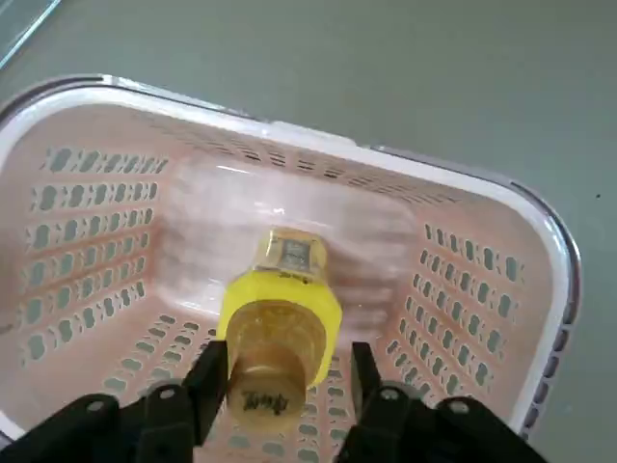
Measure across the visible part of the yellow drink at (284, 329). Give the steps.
True size ≈ 5.8 cm
Edges: (219, 314), (335, 342)
Apparent size = √((335 - 219)² + (342 - 314)²) = 119 px
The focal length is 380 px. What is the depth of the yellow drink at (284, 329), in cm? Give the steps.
Depth = focal length × true size / apparent size = 380 × 5.8 / 119 = 18.5 cm
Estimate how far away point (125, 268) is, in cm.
30.5
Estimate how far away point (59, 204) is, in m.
0.210
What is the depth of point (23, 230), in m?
0.190
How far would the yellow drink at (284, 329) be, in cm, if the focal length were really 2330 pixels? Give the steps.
Depth = focal length × true size / apparent size = 2330 × 5.8 / 119 = 113.6 cm
